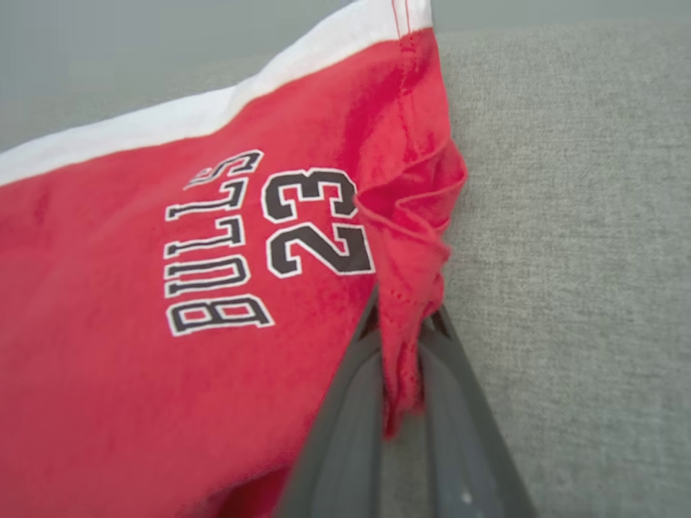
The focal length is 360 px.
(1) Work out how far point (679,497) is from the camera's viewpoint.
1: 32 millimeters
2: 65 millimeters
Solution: 2
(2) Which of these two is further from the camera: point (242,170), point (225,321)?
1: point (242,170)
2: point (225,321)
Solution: 1
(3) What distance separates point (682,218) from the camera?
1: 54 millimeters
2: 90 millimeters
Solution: 2
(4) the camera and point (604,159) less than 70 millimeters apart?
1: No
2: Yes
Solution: 1
